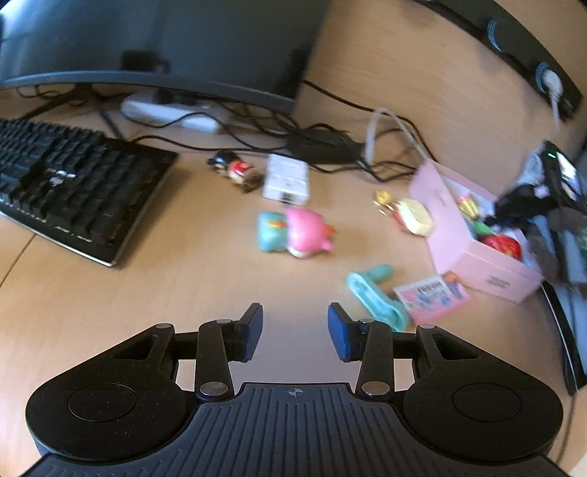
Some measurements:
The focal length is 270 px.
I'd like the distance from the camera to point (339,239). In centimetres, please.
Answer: ~29.7 centimeters
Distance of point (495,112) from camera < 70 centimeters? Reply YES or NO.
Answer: YES
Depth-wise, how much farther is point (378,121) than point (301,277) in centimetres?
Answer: ~17.0 centimeters
